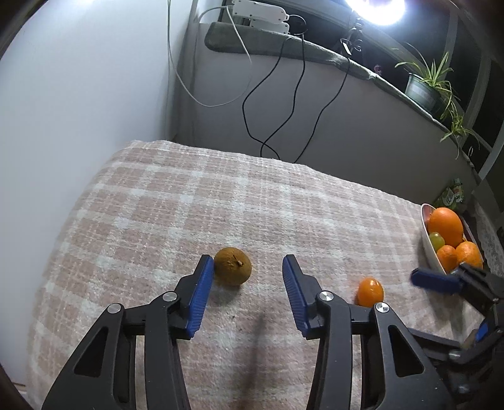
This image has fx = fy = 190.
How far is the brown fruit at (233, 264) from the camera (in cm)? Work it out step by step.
Physical size ~ 2.7 cm
Edges: (233, 247), (233, 287)
Size in pixels = 287 - 247 = 40 px
Distance = focal length * physical size / size in pixels = 190 * 2.7 / 40 = 12.8 cm
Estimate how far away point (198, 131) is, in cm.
49.0
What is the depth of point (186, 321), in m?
0.068
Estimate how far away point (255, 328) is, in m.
0.112
